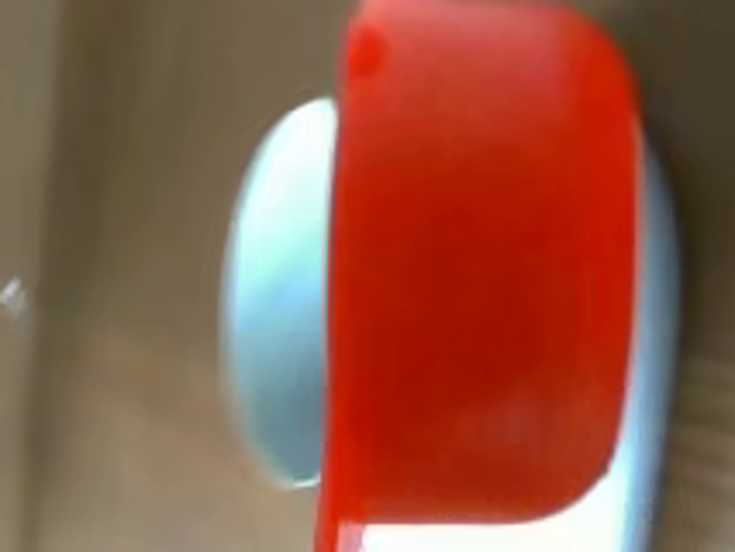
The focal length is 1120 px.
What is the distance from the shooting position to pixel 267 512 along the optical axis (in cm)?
57.6

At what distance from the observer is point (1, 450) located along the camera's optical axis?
3.664ft

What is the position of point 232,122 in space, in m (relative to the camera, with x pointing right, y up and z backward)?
(-0.081, 0.091, -0.667)

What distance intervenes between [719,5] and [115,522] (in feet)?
2.060

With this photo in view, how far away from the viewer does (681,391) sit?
324 mm

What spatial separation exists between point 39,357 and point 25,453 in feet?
0.359

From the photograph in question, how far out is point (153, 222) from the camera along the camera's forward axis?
2.608 ft

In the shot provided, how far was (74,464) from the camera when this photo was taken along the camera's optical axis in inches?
36.78

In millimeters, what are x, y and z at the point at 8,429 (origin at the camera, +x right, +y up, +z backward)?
(-363, -155, -1119)

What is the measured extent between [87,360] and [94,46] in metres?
0.278

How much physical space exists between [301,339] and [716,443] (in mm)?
151

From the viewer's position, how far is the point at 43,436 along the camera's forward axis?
3.440 feet

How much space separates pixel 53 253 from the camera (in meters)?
1.076

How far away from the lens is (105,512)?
848 millimetres

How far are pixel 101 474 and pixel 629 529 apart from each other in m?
0.623

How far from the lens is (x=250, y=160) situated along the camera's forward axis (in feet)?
2.078

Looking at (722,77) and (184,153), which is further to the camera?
(184,153)

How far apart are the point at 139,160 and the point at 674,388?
1.907 ft

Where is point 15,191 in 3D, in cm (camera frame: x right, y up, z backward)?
(-35.1, 8.4, -110.6)
